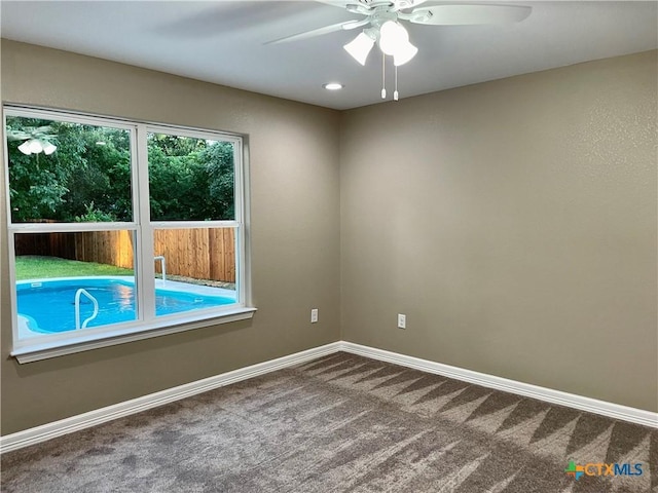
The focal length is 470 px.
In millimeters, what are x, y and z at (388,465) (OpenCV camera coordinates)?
(319, 1185, 2559)

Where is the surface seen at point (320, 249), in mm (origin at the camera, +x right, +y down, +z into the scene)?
(-83, 24, 4516)

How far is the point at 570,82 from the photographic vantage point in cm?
321

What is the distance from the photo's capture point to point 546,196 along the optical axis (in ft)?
11.0

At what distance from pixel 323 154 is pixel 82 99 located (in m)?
2.14

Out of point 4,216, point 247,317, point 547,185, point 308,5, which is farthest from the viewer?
point 247,317

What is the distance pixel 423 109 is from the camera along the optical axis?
3.99 m

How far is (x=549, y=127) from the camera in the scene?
131 inches

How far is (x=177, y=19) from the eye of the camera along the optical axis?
241 cm

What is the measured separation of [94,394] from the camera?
10.2 feet

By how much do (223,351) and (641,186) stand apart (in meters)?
3.18

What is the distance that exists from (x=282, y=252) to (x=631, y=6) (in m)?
2.95

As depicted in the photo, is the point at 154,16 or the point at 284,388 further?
the point at 284,388

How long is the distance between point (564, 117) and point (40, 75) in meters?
3.35

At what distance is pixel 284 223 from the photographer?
4.21 metres

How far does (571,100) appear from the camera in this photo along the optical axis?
321cm

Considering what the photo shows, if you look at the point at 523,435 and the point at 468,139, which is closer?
the point at 523,435

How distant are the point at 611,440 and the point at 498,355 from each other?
98 centimetres

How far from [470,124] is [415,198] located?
2.48 ft

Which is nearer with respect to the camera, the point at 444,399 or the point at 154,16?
the point at 154,16

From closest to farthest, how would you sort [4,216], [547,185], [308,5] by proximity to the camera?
[308,5]
[4,216]
[547,185]

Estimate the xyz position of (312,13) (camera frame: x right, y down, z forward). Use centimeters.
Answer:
(-8, -116, 237)

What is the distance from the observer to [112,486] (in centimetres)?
238
